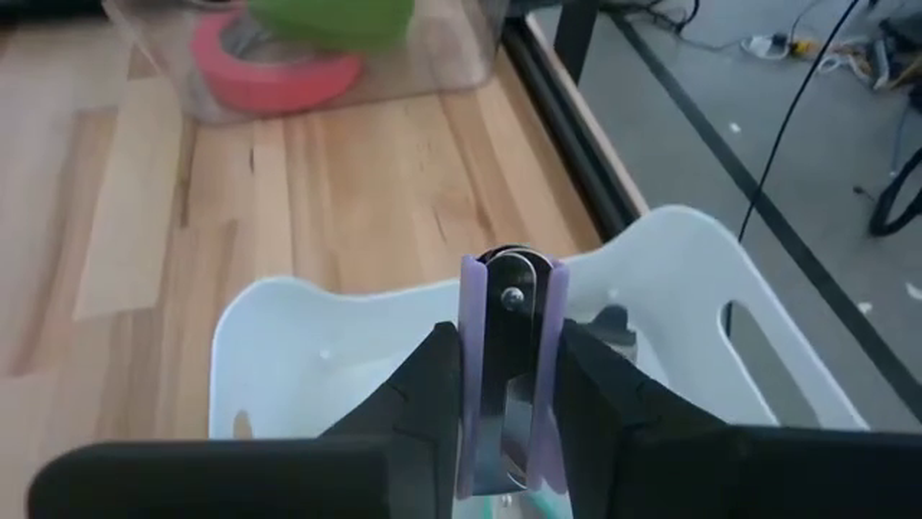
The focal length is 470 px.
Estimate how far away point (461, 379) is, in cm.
9.1
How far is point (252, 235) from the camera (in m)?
0.276
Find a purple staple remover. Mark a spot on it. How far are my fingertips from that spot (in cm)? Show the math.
Where the fingertips would meet: at (502, 342), depth ~ 10.9 cm
Purple staple remover: at (513, 280), depth ~ 9.5 cm
Ahead = object depth - fingertip depth = 9.5 - 10.9 = -1.4 cm
Right of the fingertips ~ 0.1 cm
Down from the fingertips ~ -1.5 cm
Distance = sqrt(ahead**2 + right**2 + down**2) = sqrt((-1.4)**2 + 0.1**2 + (-1.5)**2) = 2.1 cm
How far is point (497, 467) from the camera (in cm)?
10.0
